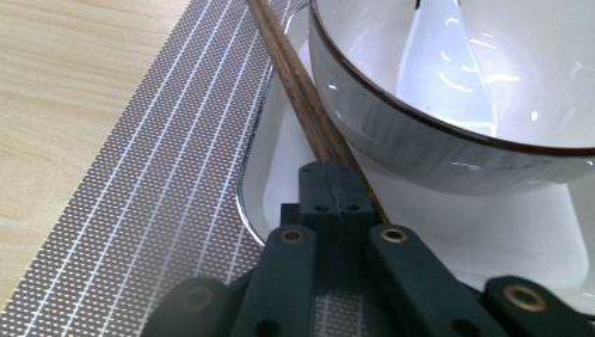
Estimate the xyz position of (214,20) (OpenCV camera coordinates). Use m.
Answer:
(-0.052, -0.092, 0.189)

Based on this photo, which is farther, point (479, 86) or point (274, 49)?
point (274, 49)

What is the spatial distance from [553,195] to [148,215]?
0.177 metres

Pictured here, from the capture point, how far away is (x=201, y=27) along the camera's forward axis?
7.30 inches

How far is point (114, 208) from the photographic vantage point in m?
0.128

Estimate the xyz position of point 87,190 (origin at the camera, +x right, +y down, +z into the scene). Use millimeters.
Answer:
(-91, 10, 132)

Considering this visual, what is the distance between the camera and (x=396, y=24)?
12.8 centimetres

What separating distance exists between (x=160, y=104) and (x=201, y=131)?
0.028 metres

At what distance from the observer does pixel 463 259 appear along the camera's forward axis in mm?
121

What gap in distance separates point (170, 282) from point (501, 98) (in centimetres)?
15.0

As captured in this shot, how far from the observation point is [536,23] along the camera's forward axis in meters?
0.120

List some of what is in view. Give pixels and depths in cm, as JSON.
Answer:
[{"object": "tray", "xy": [281, 174], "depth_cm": 13.5}, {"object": "bowl", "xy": [421, 134], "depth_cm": 7.5}, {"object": "spoon", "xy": [442, 63], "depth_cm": 12.6}, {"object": "chopsticks", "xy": [293, 77], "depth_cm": 14.3}]

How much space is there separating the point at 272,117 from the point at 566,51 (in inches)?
4.70

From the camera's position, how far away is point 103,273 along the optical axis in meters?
0.116

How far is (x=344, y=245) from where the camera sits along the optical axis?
77 mm

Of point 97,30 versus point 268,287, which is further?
point 97,30

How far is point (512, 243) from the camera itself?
0.124 m

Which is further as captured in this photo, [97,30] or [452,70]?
[97,30]
